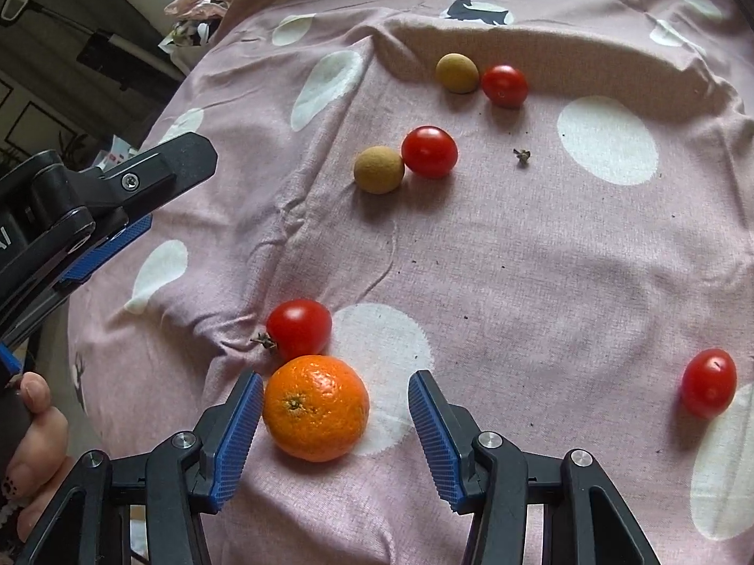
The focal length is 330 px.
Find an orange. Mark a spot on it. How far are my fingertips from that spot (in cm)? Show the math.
Where the fingertips would meet: at (339, 383), depth: about 12.9 cm
Orange: at (315, 399), depth: about 10.8 cm
Forward = object depth - fingertip depth = 10.8 - 12.9 = -2.1 cm
Right of the fingertips: about -0.8 cm
Down from the fingertips: about 0.0 cm
Distance = sqrt(forward^2 + right^2 + down^2) = sqrt((-2.1)^2 + (-0.8)^2 + 0.0^2) = 2.2 cm
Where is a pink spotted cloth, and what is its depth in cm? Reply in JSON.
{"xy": [558, 293], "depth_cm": 11.7}
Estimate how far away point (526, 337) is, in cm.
11.8
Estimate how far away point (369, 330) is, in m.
0.148
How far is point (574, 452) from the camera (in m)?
0.062
